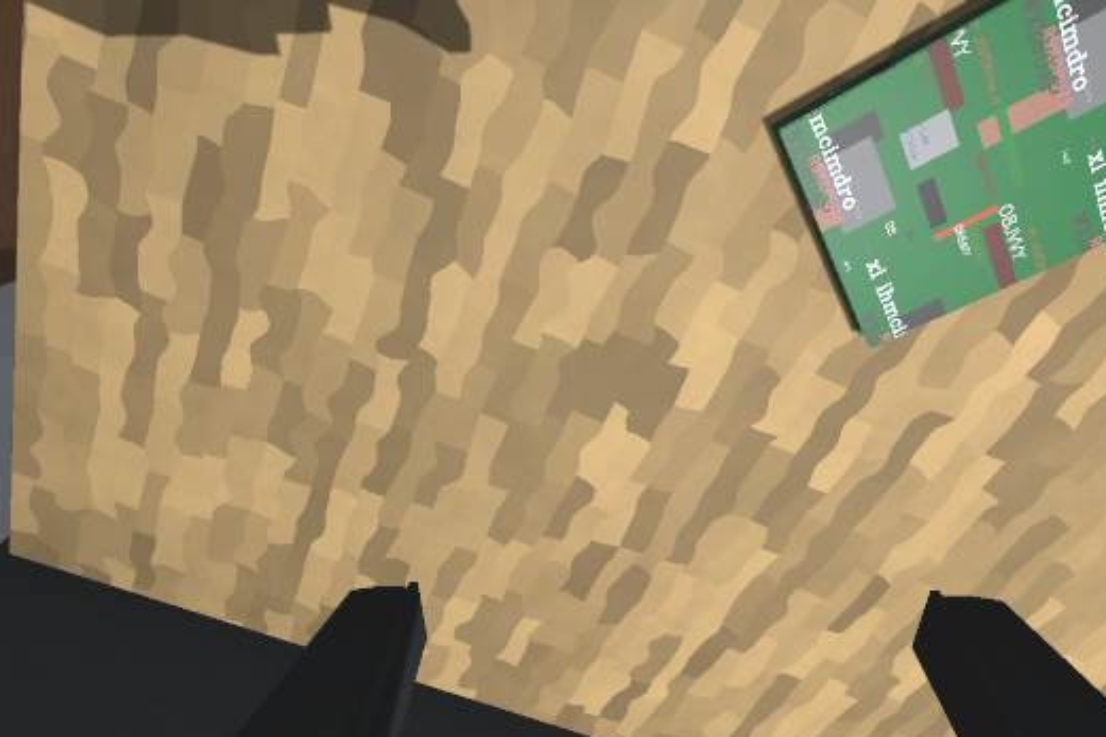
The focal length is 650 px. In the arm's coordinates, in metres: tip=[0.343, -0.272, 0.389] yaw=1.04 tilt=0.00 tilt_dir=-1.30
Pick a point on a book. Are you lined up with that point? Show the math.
Book: at (1017, 147)
Where the gripper would land: (619, 179)
Gap right in the picture ≈ 0.205 m
Gap up in the picture ≈ 0.020 m
Picture right, in the arm's axes = (cos(yaw), sin(yaw)) = (cos(1.04), sin(1.04)) = (0.506, 0.862)
Picture up, in the arm's axes = (-sin(yaw), cos(yaw)) = (-0.862, 0.506)
Move = gap right * picture right + gap up * picture up = 0.205 * (0.506, 0.862) + 0.020 * (-0.862, 0.506) = (0.086, 0.187) m
Target = tip + move = (0.343, -0.272) + (0.086, 0.187) = (0.429, -0.085) m
Length of the move = sqrt(0.086^2 + 0.187^2) = 0.206 m
Lined up (within 0.02 m)? 0.206 >= 0.02, so no
